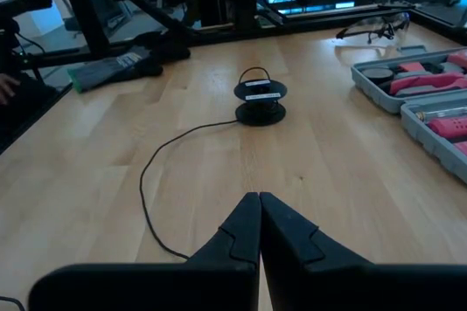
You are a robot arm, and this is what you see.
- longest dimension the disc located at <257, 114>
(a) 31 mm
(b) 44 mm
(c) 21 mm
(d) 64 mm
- (d)
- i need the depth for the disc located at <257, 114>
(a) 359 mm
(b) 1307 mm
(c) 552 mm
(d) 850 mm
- (a)
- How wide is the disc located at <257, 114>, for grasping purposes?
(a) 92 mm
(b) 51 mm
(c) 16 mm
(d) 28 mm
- (d)
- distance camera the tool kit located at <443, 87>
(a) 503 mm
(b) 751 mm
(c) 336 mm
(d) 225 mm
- (c)
